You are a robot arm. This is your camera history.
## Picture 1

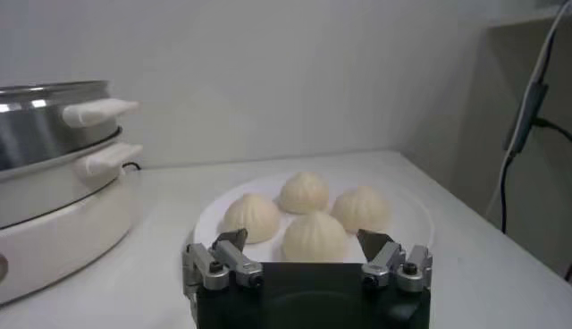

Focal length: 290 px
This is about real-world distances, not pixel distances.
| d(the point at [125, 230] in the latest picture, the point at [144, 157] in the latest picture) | 30.4 cm. |
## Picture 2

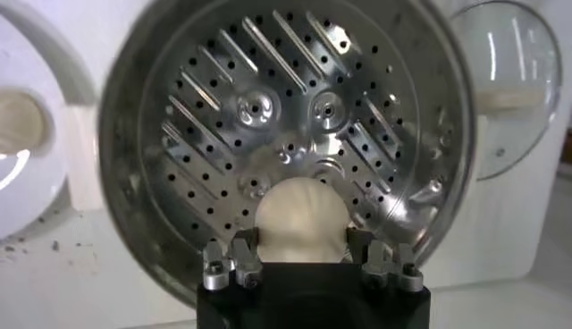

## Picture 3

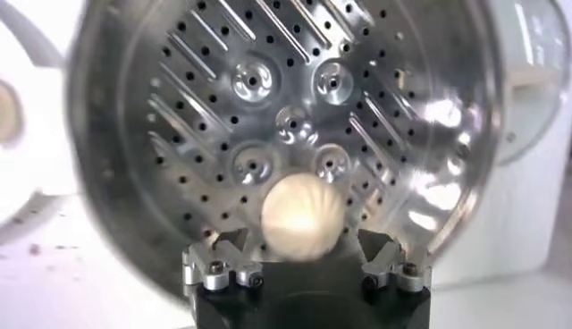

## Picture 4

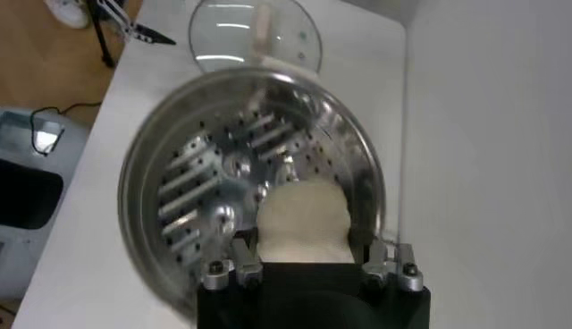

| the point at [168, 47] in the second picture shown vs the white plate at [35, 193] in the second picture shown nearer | The point at [168, 47] in the second picture shown. |
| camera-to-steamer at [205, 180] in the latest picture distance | 37.7 cm. |
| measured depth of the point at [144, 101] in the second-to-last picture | 23.3 cm. |
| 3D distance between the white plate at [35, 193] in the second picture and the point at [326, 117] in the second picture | 37.9 cm. |
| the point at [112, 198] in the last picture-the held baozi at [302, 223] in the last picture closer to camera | The held baozi at [302, 223] in the last picture. |
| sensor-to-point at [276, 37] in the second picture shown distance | 26.1 cm. |
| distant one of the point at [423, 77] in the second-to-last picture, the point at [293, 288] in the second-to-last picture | The point at [423, 77] in the second-to-last picture. |
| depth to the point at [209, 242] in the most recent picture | 35.8 cm. |
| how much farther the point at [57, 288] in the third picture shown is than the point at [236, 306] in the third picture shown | 26.8 cm. |
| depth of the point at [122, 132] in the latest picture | 51.3 cm. |
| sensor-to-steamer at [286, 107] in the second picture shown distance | 27.9 cm. |
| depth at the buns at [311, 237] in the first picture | 32.8 cm. |
